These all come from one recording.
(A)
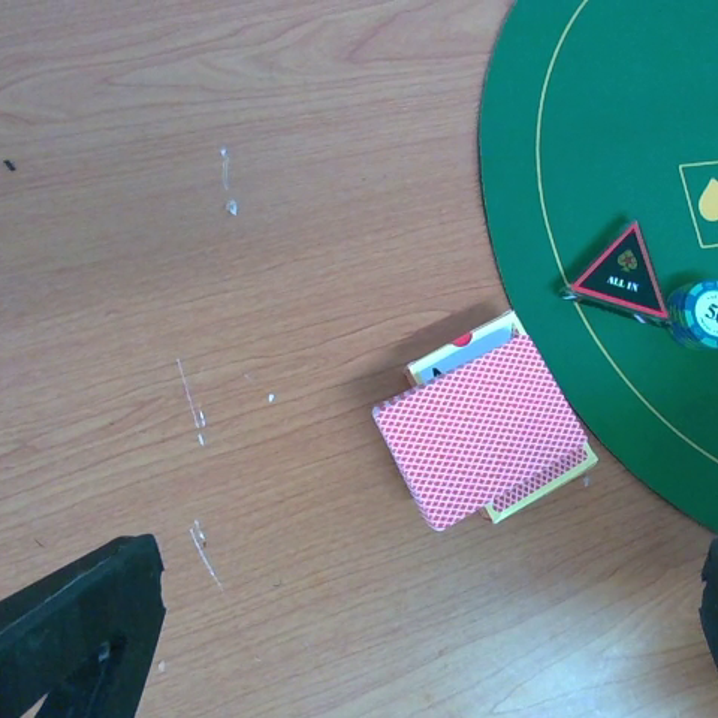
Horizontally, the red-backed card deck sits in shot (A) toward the right.
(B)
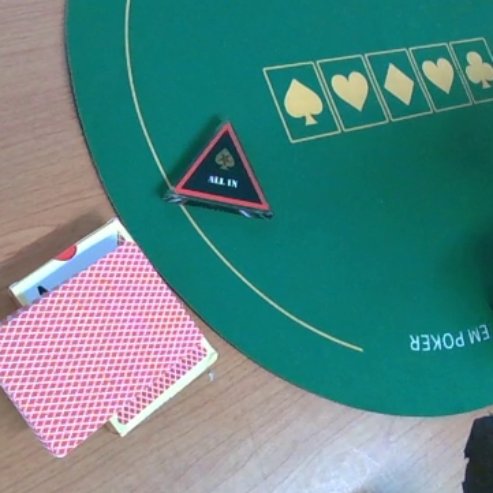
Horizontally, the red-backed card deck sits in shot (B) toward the left.
